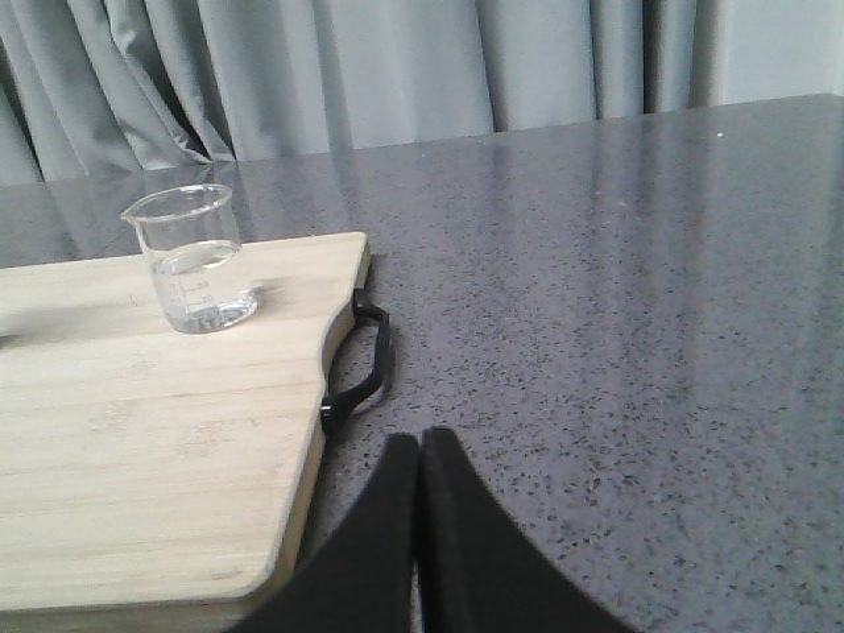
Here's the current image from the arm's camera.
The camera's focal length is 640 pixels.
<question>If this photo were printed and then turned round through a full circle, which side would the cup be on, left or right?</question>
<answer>left</answer>
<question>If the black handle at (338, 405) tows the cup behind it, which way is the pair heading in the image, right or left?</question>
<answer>right</answer>
